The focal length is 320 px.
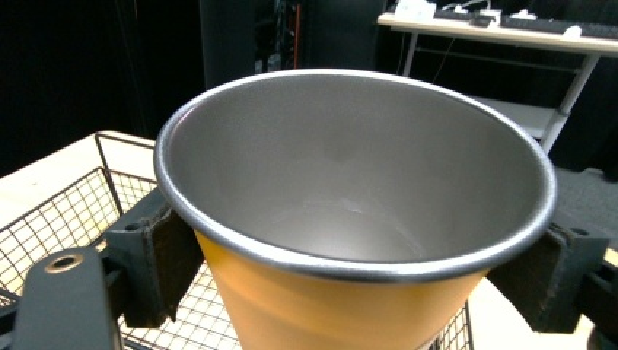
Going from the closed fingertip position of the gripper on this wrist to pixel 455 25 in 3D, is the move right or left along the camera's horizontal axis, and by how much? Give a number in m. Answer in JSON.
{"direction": "right", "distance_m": 0.530}

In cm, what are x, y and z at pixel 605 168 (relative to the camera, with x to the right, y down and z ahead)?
(162.8, -3.4, 172.5)

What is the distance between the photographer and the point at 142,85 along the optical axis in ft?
4.356

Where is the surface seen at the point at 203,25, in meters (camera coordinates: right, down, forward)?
(-0.410, -0.582, 1.230)

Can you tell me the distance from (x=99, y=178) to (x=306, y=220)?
44.6 cm

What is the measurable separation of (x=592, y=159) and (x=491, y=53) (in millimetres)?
827

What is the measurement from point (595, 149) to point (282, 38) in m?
1.823

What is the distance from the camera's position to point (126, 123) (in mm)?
1377

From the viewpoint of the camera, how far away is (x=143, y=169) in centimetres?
47.7

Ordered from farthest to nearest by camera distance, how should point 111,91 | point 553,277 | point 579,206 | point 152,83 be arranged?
point 579,206
point 152,83
point 111,91
point 553,277

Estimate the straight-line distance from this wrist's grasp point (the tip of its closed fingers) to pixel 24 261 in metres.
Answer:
0.383

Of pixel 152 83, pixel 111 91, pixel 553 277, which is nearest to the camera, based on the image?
pixel 553 277

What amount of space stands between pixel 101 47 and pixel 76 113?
0.264m

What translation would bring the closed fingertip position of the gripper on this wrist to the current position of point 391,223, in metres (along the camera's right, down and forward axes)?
(0.022, 0.012, 0.005)

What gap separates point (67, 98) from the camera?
1.134m

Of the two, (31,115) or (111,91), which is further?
(111,91)

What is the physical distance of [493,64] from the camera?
1.649 m

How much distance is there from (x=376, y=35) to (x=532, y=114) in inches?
33.91

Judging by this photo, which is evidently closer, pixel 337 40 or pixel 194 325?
pixel 194 325

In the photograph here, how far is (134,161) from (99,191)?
8.1cm

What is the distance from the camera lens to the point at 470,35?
1120 mm

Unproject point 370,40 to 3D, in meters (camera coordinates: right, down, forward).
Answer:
(0.267, -0.575, 1.349)

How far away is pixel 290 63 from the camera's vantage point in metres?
1.963

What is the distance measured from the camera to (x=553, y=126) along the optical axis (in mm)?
1471

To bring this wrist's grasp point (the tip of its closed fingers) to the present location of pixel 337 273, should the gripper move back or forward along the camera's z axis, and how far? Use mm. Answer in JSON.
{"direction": "back", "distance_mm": 68}

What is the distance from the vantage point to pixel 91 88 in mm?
1198

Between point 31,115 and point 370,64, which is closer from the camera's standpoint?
point 31,115
